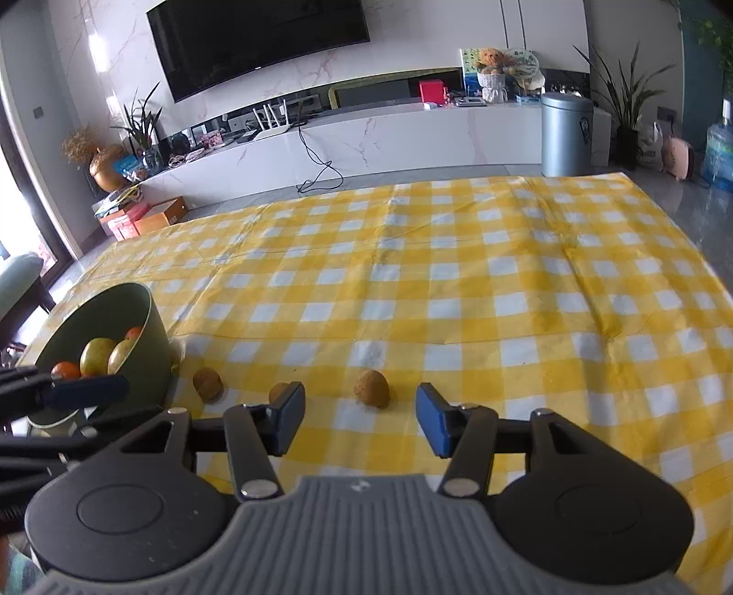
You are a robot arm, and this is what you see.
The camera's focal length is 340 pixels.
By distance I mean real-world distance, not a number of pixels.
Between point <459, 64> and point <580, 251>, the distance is 163.4 cm.
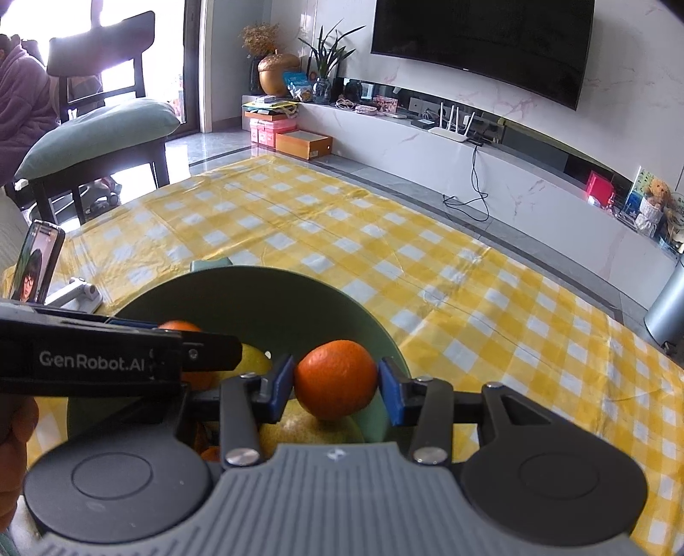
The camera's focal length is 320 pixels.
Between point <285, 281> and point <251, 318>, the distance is 4.0 cm.
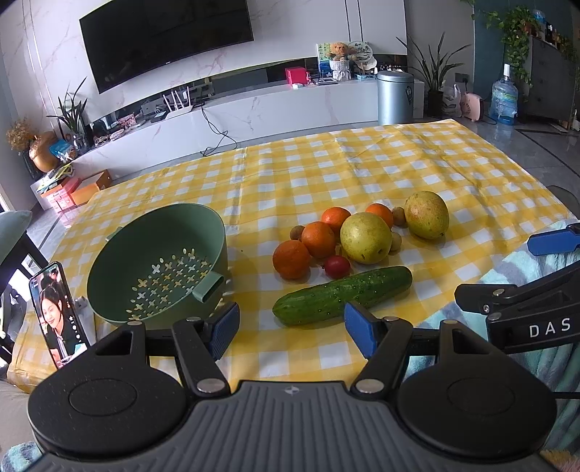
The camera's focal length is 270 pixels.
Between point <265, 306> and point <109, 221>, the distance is 46.3 cm.
